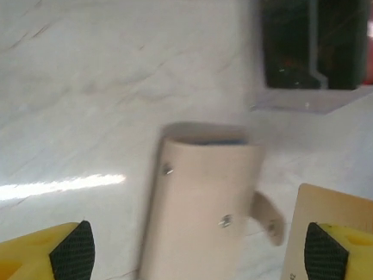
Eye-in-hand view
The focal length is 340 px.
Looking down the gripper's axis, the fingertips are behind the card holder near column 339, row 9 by 11.8 cm.
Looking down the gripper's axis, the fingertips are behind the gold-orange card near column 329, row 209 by 7.0 cm.
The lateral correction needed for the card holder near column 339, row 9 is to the right.
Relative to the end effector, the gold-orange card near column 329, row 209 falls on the right.
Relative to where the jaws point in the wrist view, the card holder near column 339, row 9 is 4.3 cm up.
